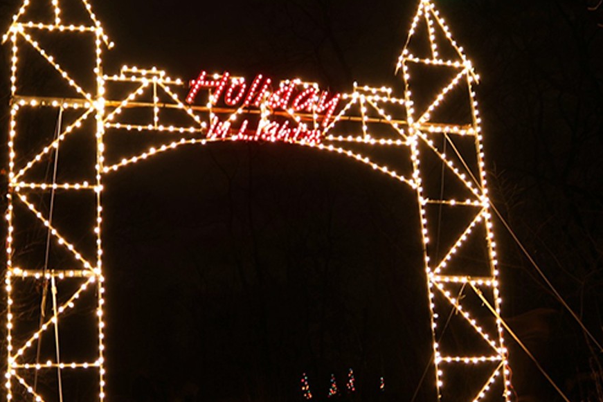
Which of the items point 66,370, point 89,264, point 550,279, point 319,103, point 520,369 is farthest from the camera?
point 66,370

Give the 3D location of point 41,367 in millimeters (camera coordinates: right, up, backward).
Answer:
(-2675, -1708, -9280)

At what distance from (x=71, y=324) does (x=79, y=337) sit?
1.56m

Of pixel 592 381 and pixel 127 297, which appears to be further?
pixel 127 297

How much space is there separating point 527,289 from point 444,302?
187 centimetres

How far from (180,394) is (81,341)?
13.0 m

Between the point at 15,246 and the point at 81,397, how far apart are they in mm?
10405

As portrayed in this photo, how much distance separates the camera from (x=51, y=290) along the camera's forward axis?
10.0m

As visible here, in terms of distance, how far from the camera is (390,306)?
2682 cm

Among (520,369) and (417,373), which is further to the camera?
(417,373)

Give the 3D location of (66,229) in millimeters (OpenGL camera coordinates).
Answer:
(-5835, -704, -22378)

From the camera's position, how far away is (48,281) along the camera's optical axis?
39.8 ft

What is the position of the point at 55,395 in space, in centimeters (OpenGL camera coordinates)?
(-574, -454, -2110)

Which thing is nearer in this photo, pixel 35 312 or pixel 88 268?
pixel 88 268

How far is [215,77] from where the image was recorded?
11342 mm

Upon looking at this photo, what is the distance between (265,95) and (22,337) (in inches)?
372

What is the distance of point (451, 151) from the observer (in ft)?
65.6

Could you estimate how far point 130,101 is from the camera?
1095 centimetres

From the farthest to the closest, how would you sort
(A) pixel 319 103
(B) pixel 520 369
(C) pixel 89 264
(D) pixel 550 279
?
(D) pixel 550 279 > (B) pixel 520 369 > (A) pixel 319 103 > (C) pixel 89 264

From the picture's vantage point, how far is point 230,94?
451 inches

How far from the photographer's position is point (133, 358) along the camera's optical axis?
46.8 metres

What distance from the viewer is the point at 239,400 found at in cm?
2735

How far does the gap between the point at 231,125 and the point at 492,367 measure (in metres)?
10.2
